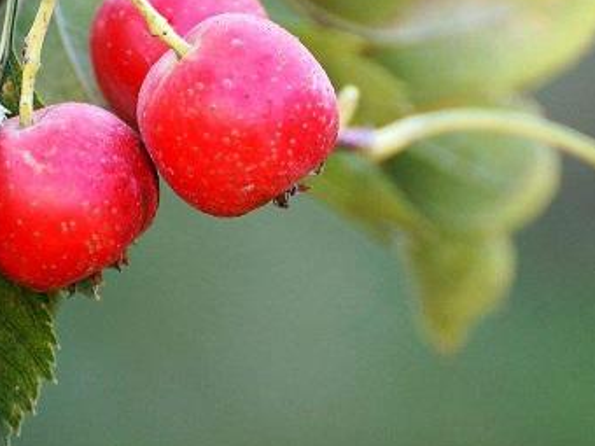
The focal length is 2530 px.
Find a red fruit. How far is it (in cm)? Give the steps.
Position in the image: (237, 114)
Edge pixels: (168, 182), (305, 48)
Apparent span = sqrt((305 - 168)**2 + (182 - 48)**2) = 192 px
Actual span ~ 1.6 cm
Distance = focal length * actual span / apparent span = 2530 * 1.6 / 192 = 21.1 cm
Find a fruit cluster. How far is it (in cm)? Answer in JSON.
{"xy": [179, 123], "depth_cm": 20.7}
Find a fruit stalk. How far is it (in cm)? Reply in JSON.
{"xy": [46, 13], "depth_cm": 21.3}
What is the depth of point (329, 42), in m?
0.281
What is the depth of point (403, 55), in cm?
29.6
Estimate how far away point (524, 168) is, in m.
0.315
